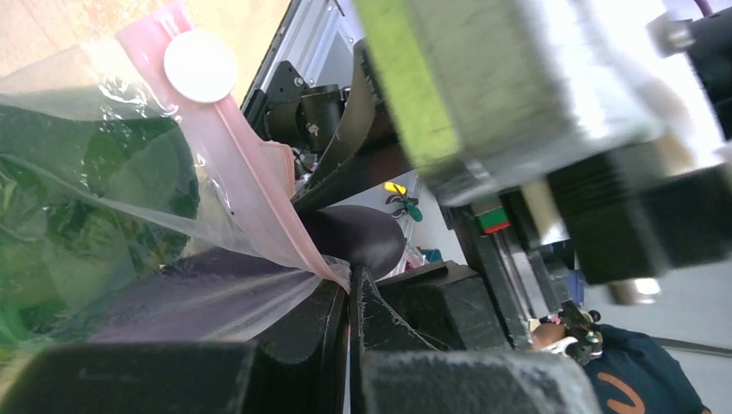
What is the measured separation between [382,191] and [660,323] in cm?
216.1

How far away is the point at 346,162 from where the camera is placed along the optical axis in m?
0.145

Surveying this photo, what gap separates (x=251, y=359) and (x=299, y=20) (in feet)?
2.093

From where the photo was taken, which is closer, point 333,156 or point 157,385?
point 157,385

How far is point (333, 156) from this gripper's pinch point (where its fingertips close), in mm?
47

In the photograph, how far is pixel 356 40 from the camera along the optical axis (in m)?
0.722

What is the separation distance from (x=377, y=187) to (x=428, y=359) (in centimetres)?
78.5

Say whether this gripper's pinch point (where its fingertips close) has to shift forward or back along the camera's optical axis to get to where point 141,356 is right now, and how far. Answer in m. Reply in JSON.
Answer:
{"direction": "back", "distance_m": 0.117}

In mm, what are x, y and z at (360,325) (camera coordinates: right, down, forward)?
(-2, 26, 84)

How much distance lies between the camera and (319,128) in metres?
0.453

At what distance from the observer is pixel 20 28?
0.958 feet

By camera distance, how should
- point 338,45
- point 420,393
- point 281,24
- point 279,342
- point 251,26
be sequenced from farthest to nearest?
point 338,45 → point 281,24 → point 251,26 → point 279,342 → point 420,393

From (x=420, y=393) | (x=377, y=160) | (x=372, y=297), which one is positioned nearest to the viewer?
(x=420, y=393)

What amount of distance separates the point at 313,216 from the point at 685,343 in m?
2.592

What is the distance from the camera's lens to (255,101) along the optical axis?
50.3 cm

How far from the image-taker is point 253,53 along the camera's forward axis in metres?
0.506

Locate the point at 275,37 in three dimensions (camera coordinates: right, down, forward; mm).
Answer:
(-139, -251, 543)

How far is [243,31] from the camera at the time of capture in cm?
49.1

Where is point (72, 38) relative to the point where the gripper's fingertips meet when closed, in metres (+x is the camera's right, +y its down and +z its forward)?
(-0.253, -0.174, 0.174)

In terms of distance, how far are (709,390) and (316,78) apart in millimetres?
2404

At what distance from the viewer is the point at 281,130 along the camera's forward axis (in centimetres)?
50.4

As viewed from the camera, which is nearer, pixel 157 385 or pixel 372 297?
pixel 157 385

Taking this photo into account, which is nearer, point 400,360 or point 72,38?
point 400,360

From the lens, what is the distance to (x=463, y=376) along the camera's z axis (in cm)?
3.1

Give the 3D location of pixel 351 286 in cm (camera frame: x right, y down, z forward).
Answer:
(-0.6, 2.4, 11.4)

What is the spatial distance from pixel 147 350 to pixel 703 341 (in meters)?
2.710

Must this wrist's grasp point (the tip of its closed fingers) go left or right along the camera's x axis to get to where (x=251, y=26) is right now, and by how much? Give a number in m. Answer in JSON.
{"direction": "left", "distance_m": 0.155}
